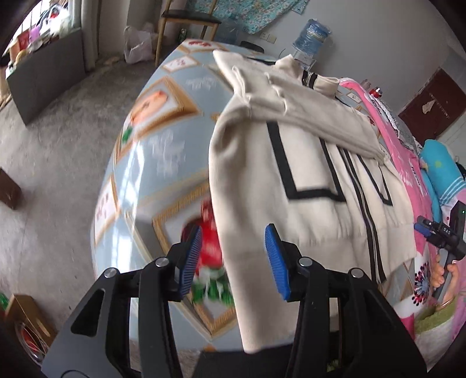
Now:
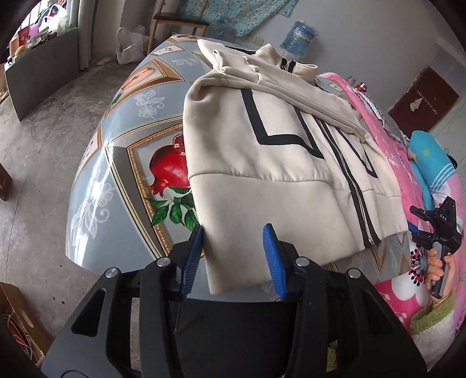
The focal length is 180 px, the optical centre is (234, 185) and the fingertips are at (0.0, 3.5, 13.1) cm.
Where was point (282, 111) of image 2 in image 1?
[309, 150]
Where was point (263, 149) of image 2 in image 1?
[292, 207]
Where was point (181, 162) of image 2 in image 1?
[212, 238]
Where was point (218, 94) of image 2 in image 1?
[243, 134]
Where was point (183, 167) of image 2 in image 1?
[215, 243]
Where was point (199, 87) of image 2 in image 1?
[223, 130]
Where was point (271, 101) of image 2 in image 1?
[298, 137]
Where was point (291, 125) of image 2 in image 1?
[318, 168]
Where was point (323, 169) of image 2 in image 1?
[346, 221]
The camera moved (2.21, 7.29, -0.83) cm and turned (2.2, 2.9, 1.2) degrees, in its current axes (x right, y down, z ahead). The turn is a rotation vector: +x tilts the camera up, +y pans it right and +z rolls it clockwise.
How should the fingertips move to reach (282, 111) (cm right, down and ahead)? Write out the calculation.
Same point in image 1: (309, 150)
Lens distortion: too large to triangulate
Depth ≈ 25.6 cm
Right of the camera ≈ 7.6 cm
Down from the camera ≈ -11.5 cm
Offset = (right, down, depth) − fingertips = (7.6, -11.5, 25.6) − (0.0, 3.5, 13.1) = (7.6, -15.0, 12.5) cm
Is that point where the fingertips would close? no
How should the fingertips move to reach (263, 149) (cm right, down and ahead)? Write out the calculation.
Same point in image 1: (292, 207)
Lens distortion: small
Corrected for the turn = (292, 207) rotated by (-2.2, -2.9, -1.2) degrees = (283, 213)
Shift in y = 213 − 149 = 64 px
Pixels from centre = 213 − 185 = 28 px
Depth = (focal length × move down − pixels from centre × move ahead) / shift = (180 × 7.29 − 28 × (-0.83)) / 64 = (1312.2 − (-23.24)) / 64 = 1335.44 / 64 = 20.9 cm
Right of the camera ≈ 3.5 cm
Down from the camera ≈ -4.2 cm
Offset = (right, down, depth) − fingertips = (3.5, -4.2, 20.9) − (0.0, 3.5, 13.1) = (3.5, -7.7, 7.8) cm
Is that point where the fingertips would close? no
